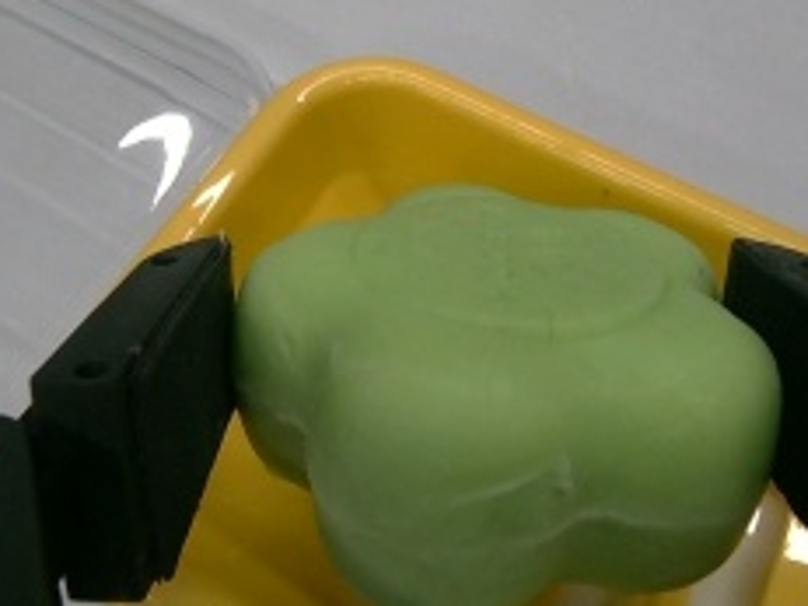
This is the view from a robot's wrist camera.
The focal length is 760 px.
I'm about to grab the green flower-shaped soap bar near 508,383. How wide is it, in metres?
0.056

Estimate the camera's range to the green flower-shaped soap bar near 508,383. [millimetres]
71

